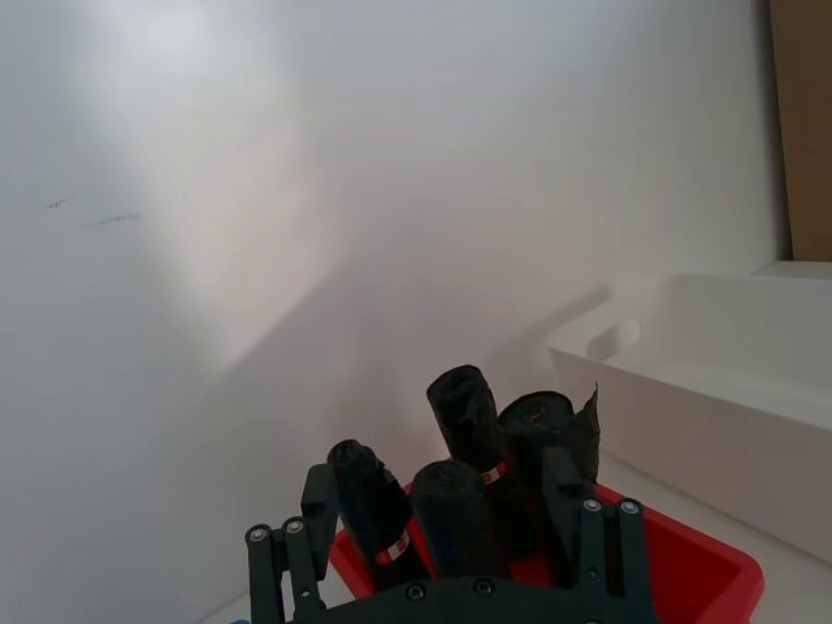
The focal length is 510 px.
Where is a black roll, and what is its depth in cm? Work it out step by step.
Location: (451, 506)
Endpoints: (426, 533), (492, 513)
Size in the image = sqrt((492 - 426)^2 + (533 - 513)^2) = 69 px
Actual size: about 3.5 cm
Depth = focal length * actual size / size in the image = 510 * 3.5 / 69 = 25.9 cm
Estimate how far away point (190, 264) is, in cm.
42.1
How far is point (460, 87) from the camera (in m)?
0.515
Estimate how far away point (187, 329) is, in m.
0.424
